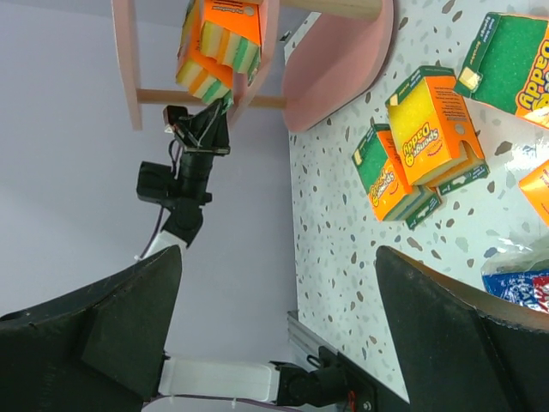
camera to the point at [237, 388] distance pls
(A) 13.7 in
(B) 53.3 in
(C) 33.9 in
(D) 21.6 in
D
What depth would a depth sensor at the camera report for the point at [136, 296]?
(A) 7.2 in
(B) 2.3 in
(C) 12.9 in
(D) 4.0 in
D
how far past the point at [377, 290] is the point at [313, 189], depth-wise
(A) 13.0 in
(B) 7.8 in
B
From the camera, how far is the point at [219, 152]?
(A) 22.2 in
(B) 96.3 in
(C) 46.3 in
A
Find the real distance, not the image one, between the point at [377, 290] and the point at [237, 388].
(A) 29.8 in
(B) 11.0 in
(C) 18.1 in
B
distance camera the point at [395, 97]
(A) 16.1 in
(B) 34.9 in
A
Estimate depth: the point at [21, 129].
(A) 27.6 in
(B) 75.1 in
(C) 16.7 in
(D) 45.5 in
A
What's the spatial distance between the point at [219, 152] and the point at [313, 189]?
(A) 9.9 in
(B) 21.4 in
A
